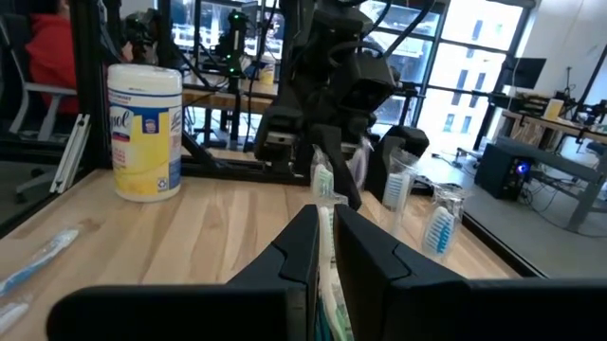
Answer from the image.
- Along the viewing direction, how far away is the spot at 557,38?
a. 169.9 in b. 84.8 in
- a
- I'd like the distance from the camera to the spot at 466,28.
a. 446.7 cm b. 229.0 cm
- a
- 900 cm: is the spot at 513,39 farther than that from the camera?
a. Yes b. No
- b
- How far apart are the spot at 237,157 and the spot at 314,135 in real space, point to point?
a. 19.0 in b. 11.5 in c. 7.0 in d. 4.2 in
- a
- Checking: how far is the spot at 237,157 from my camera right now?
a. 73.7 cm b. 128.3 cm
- a
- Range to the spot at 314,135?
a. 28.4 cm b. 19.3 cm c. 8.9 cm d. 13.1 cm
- a
